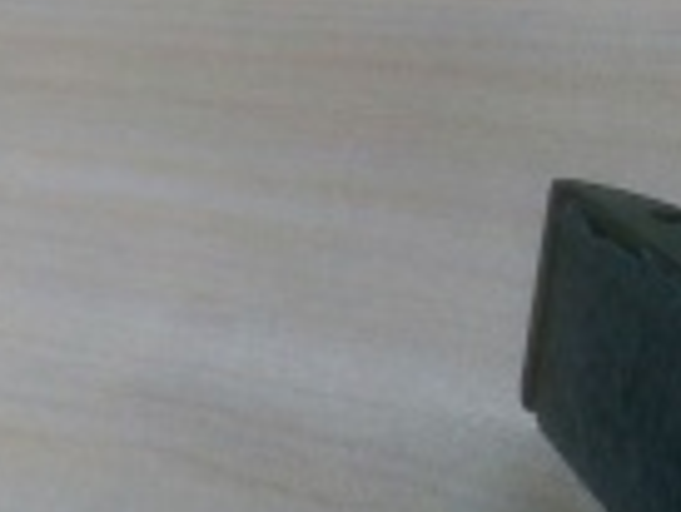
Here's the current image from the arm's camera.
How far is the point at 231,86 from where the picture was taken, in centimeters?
16.5 centimeters
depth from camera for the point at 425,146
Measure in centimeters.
15.7 centimeters
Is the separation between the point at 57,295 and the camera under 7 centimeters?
No
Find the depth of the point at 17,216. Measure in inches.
6.2 inches
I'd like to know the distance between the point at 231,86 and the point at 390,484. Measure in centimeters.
6.4 centimeters
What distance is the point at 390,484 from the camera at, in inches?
5.4 inches
